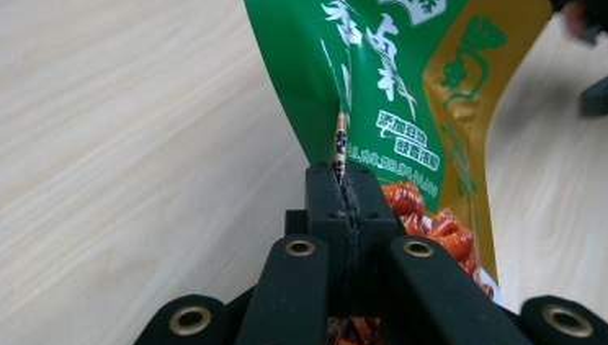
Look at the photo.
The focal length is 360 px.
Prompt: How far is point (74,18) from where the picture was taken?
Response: 28.0 cm

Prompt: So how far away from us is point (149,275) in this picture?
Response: 17.3 cm

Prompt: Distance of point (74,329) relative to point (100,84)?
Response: 16.1 cm

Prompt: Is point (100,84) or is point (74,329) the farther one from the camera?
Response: point (100,84)

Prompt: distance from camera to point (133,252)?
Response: 17.9 cm

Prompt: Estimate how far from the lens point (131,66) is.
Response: 25.6 cm

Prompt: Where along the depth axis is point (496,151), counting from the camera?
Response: 25.2 cm

